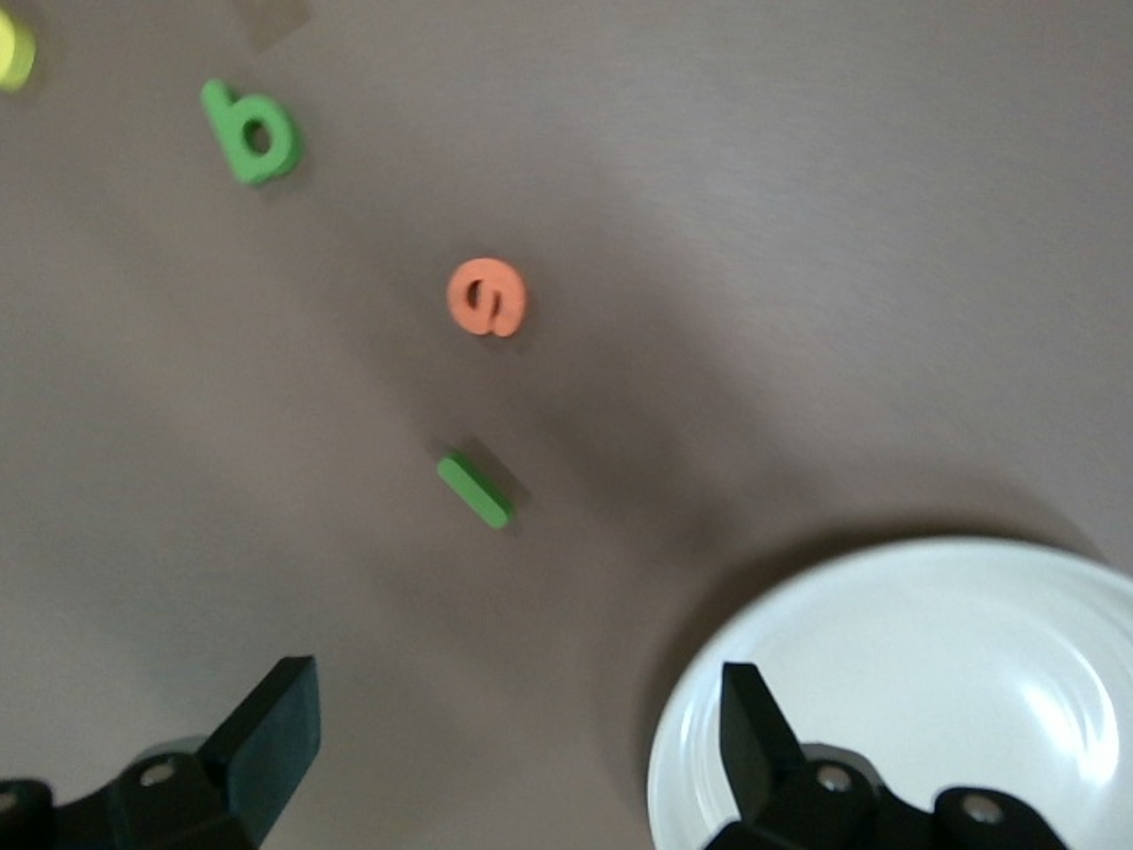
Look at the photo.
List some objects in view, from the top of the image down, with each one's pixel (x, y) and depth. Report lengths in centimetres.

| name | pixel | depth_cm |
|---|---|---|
| green letter b | [236, 123] | 22.4 |
| white plate | [1008, 666] | 23.9 |

